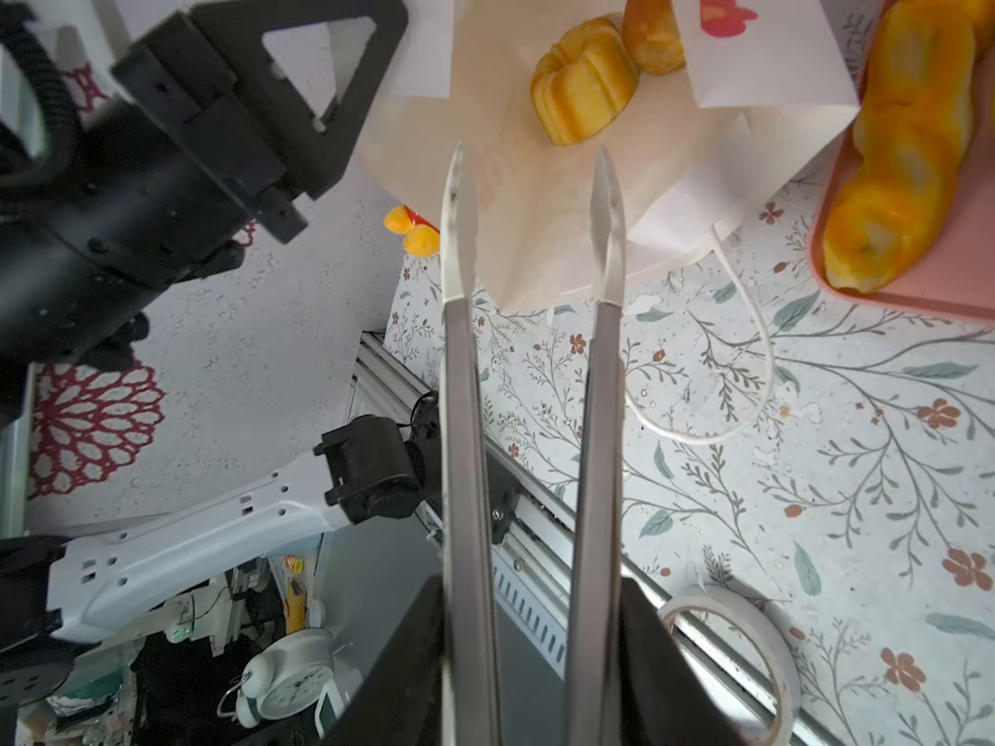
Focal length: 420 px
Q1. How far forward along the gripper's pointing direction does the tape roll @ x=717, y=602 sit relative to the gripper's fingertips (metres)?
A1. Approximately 0.114 m

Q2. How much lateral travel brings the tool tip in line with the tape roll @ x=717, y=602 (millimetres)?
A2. 123 mm to the right

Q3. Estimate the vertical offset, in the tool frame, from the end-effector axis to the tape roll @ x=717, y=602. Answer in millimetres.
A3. 166 mm down

